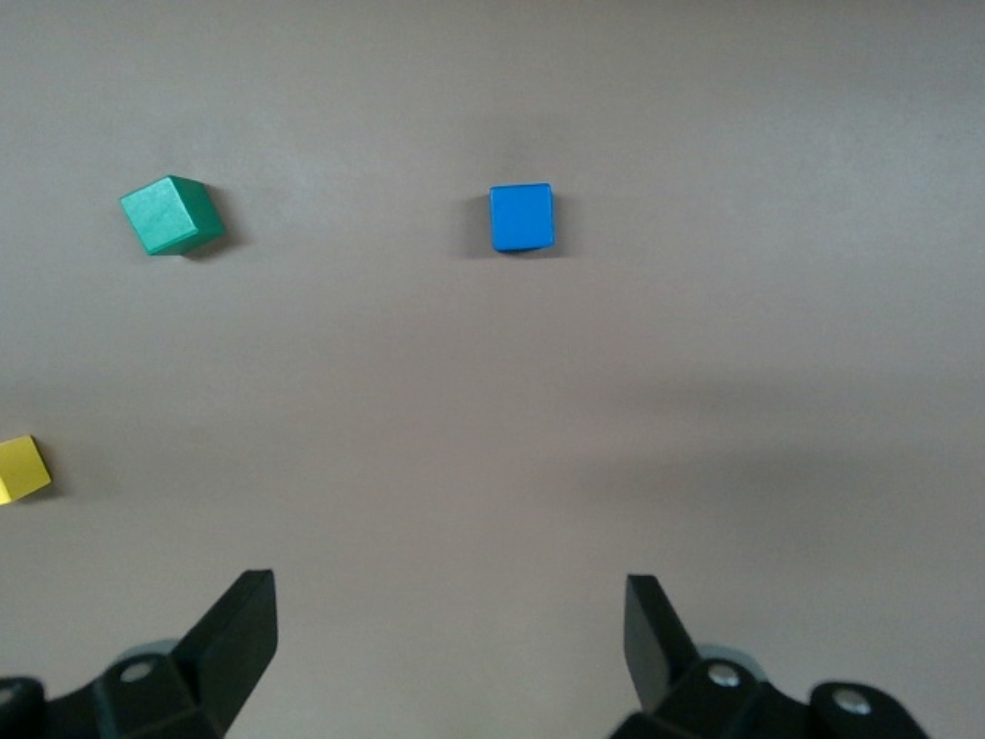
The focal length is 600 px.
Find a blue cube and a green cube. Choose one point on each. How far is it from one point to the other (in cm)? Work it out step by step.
Blue cube: pixel (520, 208), depth ≈ 47.7 cm
Green cube: pixel (173, 214), depth ≈ 47.5 cm
Difference across the image ≈ 28.0 cm
Depth difference = 47.7 − 47.5 = 0.2 cm
Straight-line distance = √(difference across the image² + depth difference²) = √(28.0² + 0.2²) = 28.0 cm
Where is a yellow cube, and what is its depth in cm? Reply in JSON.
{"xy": [22, 465], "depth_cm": 54.7}
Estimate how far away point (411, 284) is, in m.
0.535
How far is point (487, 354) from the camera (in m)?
0.548
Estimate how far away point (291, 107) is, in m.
0.506
